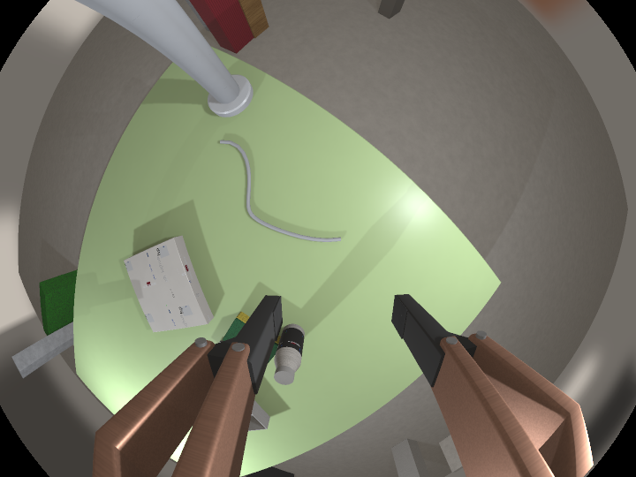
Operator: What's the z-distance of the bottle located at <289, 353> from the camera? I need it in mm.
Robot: That's 317 millimeters.
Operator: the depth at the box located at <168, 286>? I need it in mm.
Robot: Depth: 373 millimeters.
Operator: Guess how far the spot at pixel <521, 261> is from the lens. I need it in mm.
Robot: It's roughly 1286 millimeters from the lens.
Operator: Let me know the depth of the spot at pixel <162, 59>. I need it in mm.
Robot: Estimated at 1097 millimeters.
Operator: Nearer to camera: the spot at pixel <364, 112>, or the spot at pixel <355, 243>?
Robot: The nearer one is the spot at pixel <355, 243>.
